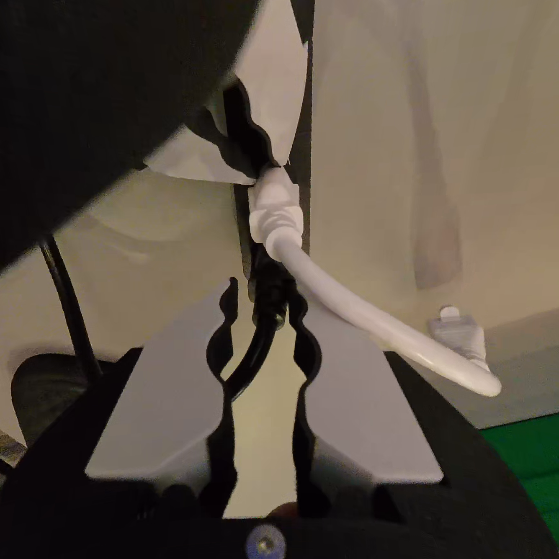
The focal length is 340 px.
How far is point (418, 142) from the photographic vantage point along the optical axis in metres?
0.187

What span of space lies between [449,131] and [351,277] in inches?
3.68

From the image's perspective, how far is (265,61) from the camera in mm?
109

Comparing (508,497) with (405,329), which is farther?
(405,329)

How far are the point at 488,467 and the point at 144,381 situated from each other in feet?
0.248

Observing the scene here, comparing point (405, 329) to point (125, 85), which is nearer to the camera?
point (125, 85)

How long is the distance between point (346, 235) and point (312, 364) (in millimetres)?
127

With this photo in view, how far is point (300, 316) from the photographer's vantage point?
0.403 ft

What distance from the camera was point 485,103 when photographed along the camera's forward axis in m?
0.179

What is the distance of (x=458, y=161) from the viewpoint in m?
0.192

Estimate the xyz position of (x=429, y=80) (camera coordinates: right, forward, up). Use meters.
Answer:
(0.069, 0.174, 0.092)

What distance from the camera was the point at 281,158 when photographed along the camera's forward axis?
0.151m

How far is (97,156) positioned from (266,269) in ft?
0.388

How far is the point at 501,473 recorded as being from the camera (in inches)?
2.45

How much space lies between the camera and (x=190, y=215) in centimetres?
20.5

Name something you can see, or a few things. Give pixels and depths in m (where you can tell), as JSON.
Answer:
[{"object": "white cord", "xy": [362, 312]}, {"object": "black rubber plug", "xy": [269, 295], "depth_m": 0.139}]

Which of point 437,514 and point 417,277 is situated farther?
point 417,277

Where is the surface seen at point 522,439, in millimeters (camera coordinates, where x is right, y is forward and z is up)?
(206, 285, -139)
